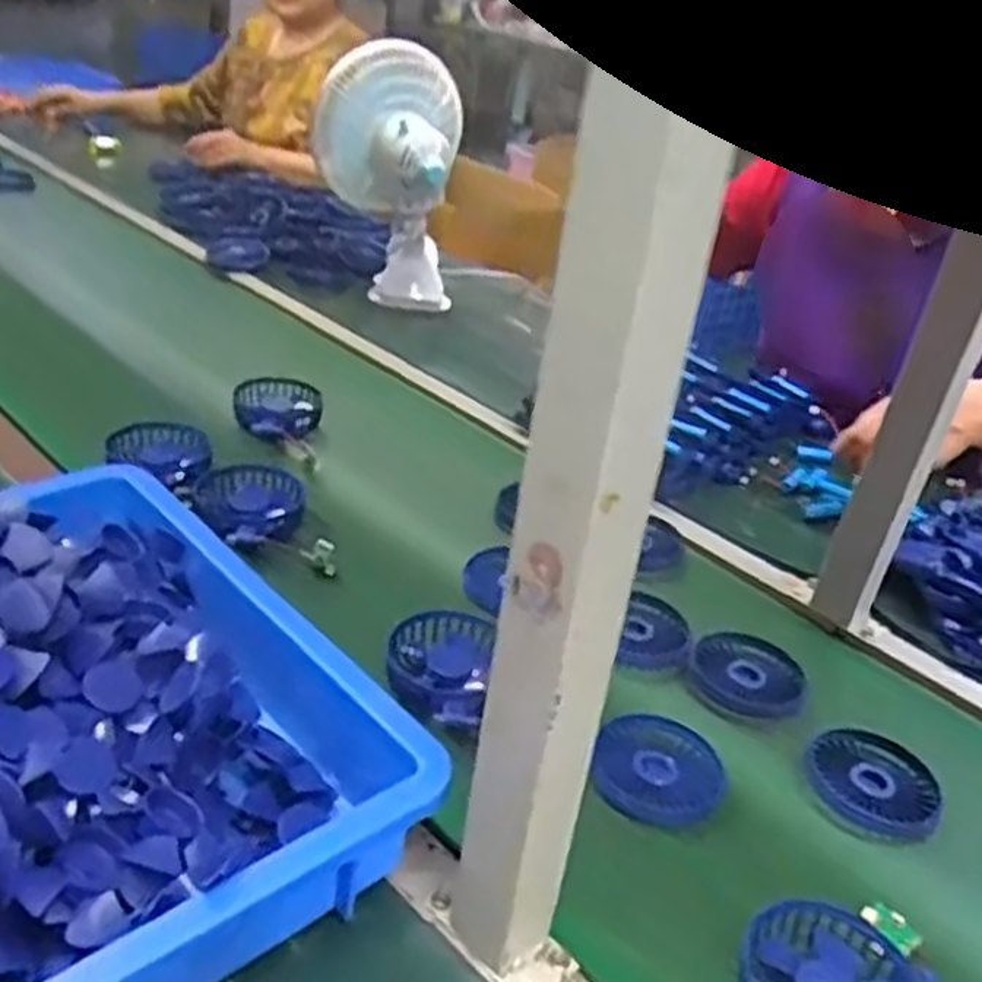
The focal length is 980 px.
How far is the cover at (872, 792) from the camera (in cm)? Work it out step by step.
Endpoints: (807, 745), (938, 823)
True span ≈ 10.2 cm
Apparent span = √((938 - 807)² + (823 - 745)²) = 152 px
Distance from the camera = focal length · true span / apparent span = 980 · 10.2 / 152 = 65.8 cm
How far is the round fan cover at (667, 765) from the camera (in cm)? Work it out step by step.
Endpoints: (590, 776), (726, 776)
True span ≈ 8.8 cm
Apparent span = 726 - 590 = 136 px
Distance from the camera = focal length · true span / apparent span = 980 · 8.8 / 136 = 63.4 cm
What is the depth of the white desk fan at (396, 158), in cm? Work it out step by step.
Endpoints: (399, 39), (380, 306)
True span ≈ 35.4 cm
Apparent span = √((399 - 380)² + (306 - 39)²) = 268 px
Distance from the camera = focal length · true span / apparent span = 980 · 35.4 / 268 = 129.4 cm
